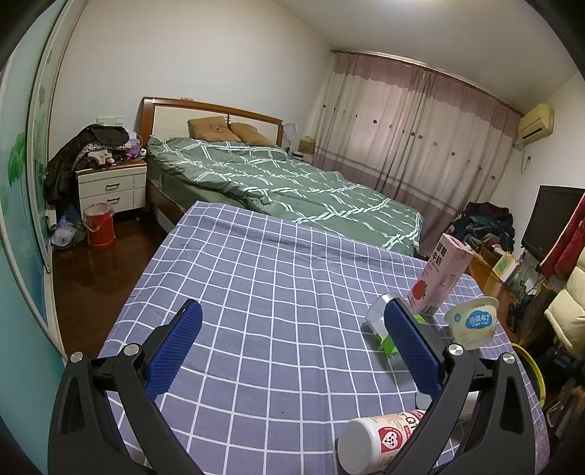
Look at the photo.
Next, the distance between the point at <327, 63> and the point at <433, 161>. [feet] Roughly is fine. Use a full sentence. Answer: The 3D distance between the point at <327, 63> and the point at <433, 161> comes to 7 feet.
Find the distance between the point at <327, 63> and the camera. [feet] Roughly is fine. Use a full sentence. Answer: The depth of the point at <327, 63> is 9 feet.
Estimate the distance from the camera to the point at <446, 168>. [feet] Roughly is fine. Use a full sentence. Answer: The distance between the lens and the point at <446, 168> is 7 feet.
How far does the point at <433, 161> lie from the point of view of this shot, in feet? Roughly is fine. Use a full sentence. Answer: The camera sees the point at <433, 161> at a depth of 8 feet.
From where the camera stands, is the point at <283, 308> or the point at <284, 421> closer? Use a full sentence. Answer: Comparing how far the point at <283, 308> and the point at <284, 421> are from the camera, the nearer is the point at <284, 421>.
what depth is the point at <449, 135> at
[feet] Roughly is fine. Use a full sentence. Answer: From the look of it, the point at <449, 135> is 7 feet from the camera.
Quick check: how far is the point at <446, 168> from the point at <283, 308>, in feet? Roughly is fine. Use a full sentence. Answer: The straight-line distance between the point at <446, 168> and the point at <283, 308> is 10 feet.
